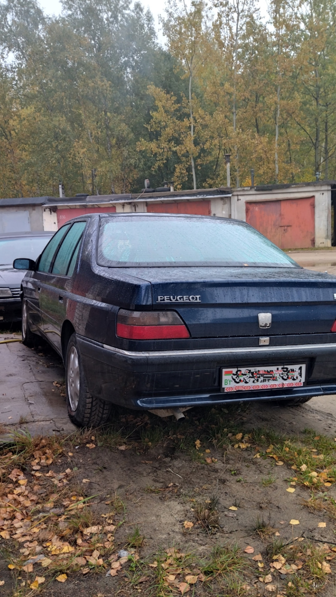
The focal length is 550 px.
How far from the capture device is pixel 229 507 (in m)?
2.83

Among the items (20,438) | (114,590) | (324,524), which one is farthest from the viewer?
(20,438)

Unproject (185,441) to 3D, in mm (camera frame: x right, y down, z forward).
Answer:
(116, 966, 3650)

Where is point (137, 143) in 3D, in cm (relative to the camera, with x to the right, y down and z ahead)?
(-229, -1175, 4180)

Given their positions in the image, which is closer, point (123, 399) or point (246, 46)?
point (123, 399)

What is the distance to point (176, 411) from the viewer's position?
10.4 ft

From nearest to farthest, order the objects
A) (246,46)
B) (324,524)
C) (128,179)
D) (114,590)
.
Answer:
1. (114,590)
2. (324,524)
3. (246,46)
4. (128,179)

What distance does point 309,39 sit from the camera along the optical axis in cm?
3651

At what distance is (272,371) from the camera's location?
3.24m

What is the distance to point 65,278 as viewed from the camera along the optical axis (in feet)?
14.4

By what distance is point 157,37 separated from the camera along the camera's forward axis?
1854 inches

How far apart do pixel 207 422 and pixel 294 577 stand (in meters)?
1.75

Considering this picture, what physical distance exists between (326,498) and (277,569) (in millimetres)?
725

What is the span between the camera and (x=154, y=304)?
295cm

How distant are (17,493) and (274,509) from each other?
56.2 inches

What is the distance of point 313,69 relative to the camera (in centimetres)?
3811

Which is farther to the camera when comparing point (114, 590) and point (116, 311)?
point (116, 311)

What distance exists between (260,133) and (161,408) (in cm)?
4168

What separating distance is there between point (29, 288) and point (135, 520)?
3872mm

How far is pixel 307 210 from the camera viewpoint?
26.7 meters

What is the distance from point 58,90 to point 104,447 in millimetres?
44842

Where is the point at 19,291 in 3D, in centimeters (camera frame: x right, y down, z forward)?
(-214, -10, 794)

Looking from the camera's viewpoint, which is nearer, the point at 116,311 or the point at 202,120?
the point at 116,311
